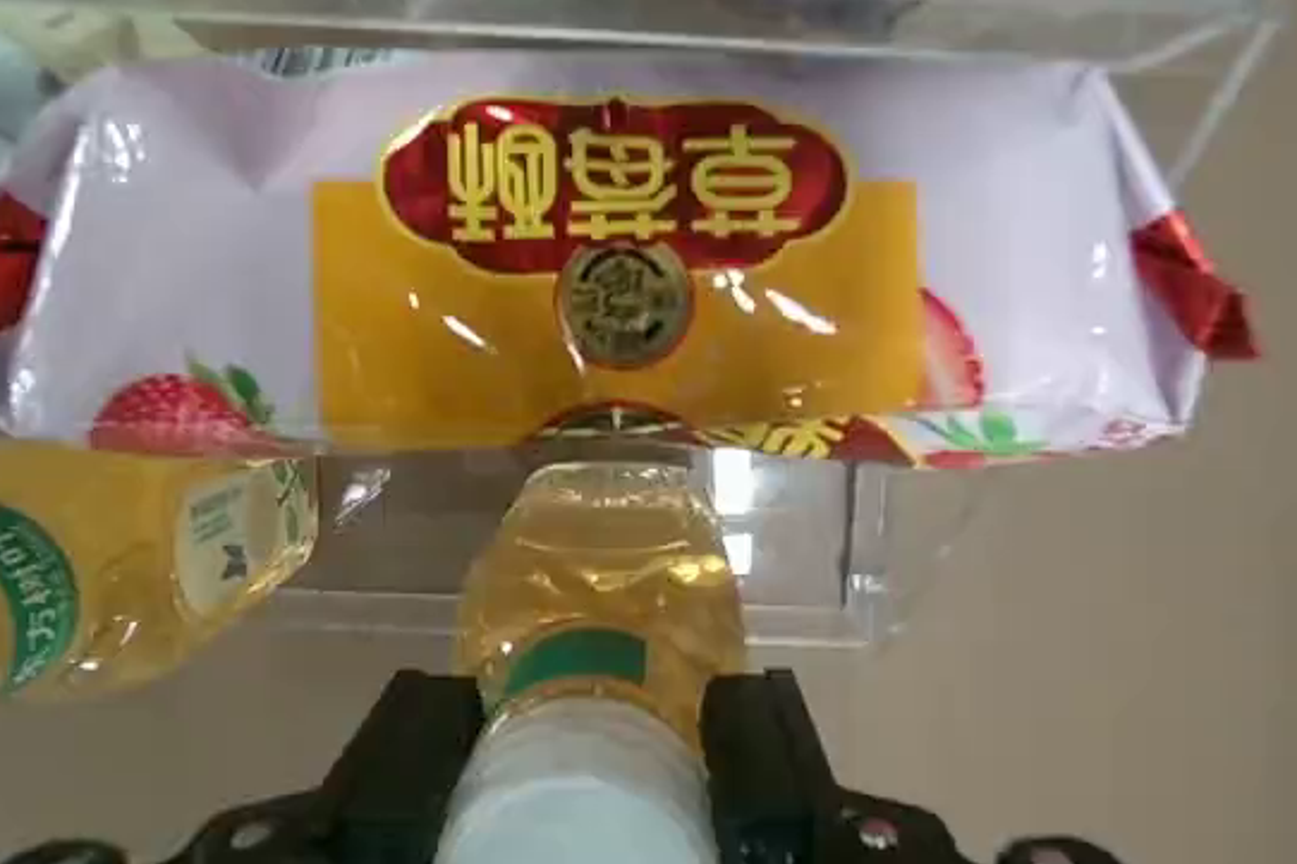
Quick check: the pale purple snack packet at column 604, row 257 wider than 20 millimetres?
yes

